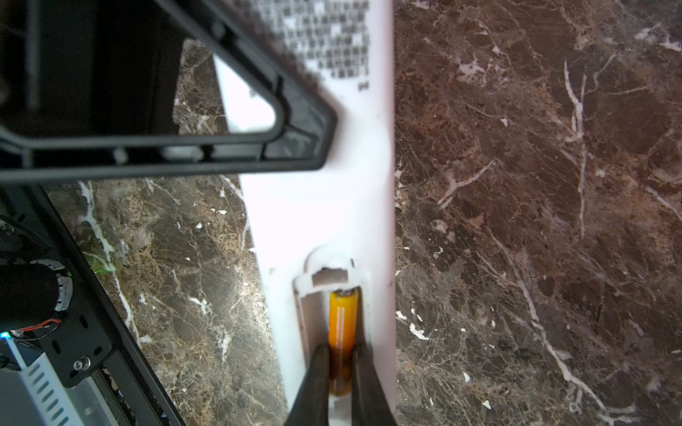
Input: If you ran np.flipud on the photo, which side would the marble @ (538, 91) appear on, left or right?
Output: right
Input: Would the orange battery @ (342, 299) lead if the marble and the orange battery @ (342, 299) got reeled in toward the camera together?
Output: yes
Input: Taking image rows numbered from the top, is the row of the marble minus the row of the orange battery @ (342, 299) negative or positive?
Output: negative
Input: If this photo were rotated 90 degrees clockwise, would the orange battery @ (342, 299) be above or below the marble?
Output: above
